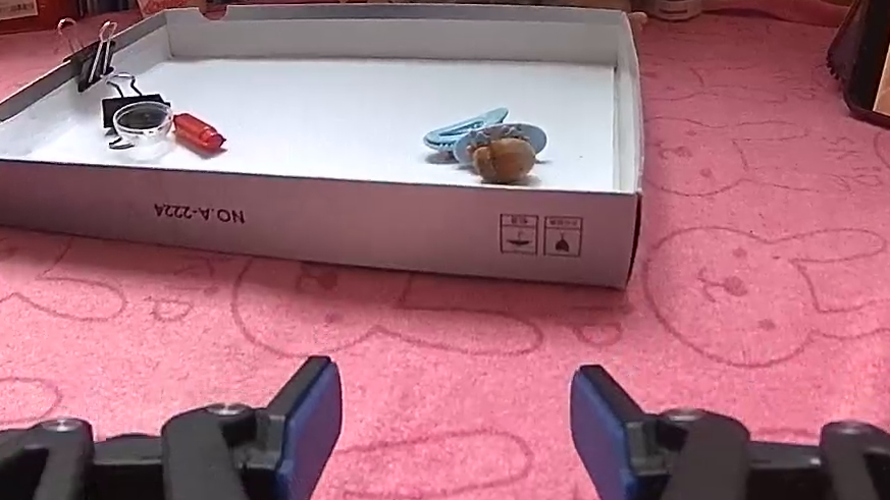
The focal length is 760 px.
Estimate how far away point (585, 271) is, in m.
0.244
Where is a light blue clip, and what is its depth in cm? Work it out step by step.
Pixel: (439, 140)
Opposite edges: (427, 146), (501, 121)
Size in pixels = sqrt((501 - 427)**2 + (146 - 121)**2) = 78 px
True size ~ 3.4 cm
Distance from the camera = focal length * true size / size in pixels = 760 * 3.4 / 78 = 33.1 cm
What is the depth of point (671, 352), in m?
0.218
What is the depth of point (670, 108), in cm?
38.5
